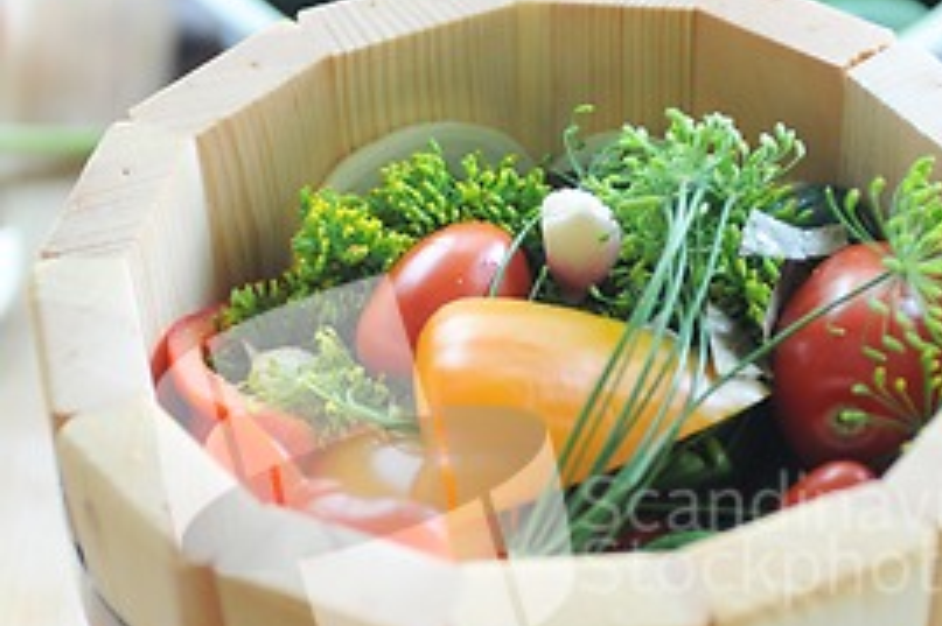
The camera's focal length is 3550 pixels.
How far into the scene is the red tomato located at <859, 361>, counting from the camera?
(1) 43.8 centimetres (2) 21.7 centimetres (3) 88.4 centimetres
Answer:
3
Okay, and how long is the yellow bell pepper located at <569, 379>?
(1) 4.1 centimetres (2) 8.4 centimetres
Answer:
2
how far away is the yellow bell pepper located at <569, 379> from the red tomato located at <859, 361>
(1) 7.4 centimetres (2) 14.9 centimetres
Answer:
1
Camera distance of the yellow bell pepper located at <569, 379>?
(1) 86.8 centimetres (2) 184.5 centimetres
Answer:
1
